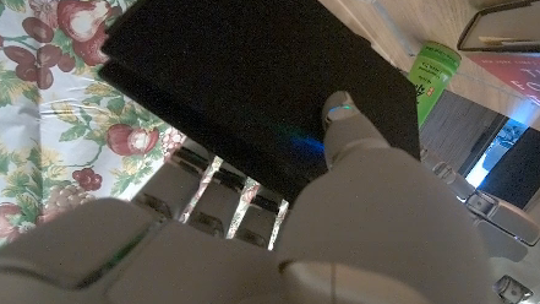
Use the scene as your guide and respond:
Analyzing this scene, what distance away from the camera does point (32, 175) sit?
0.493m

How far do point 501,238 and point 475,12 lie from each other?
0.215m

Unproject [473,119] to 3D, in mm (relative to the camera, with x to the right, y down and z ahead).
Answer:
(1400, -205, 1790)

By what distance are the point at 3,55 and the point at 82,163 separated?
0.582ft

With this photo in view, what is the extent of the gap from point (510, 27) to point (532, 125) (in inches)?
19.73

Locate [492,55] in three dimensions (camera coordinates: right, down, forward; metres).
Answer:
(0.201, -0.080, 0.237)

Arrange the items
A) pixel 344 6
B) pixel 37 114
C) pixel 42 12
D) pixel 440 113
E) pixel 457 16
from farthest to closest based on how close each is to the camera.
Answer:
pixel 440 113 > pixel 344 6 > pixel 37 114 > pixel 42 12 > pixel 457 16

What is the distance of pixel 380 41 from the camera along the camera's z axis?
60.7 centimetres

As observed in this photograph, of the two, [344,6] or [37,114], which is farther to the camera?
[344,6]

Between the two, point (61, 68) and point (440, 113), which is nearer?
point (61, 68)

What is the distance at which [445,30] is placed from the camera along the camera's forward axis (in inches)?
14.30

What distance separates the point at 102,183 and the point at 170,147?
0.142 metres

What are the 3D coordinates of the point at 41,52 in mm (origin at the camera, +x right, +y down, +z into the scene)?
(-319, -127, 423)

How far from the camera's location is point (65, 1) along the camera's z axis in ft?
1.387

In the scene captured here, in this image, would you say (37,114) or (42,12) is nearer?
(42,12)

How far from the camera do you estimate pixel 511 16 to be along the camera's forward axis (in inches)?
8.92

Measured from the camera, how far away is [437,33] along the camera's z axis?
0.388 metres

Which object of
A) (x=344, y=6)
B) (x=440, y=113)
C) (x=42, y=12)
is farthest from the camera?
(x=440, y=113)

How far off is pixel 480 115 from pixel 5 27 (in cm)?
223.3

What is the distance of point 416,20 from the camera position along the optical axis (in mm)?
384

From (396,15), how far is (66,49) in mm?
492

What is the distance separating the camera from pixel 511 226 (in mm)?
245

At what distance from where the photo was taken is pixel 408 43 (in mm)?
513
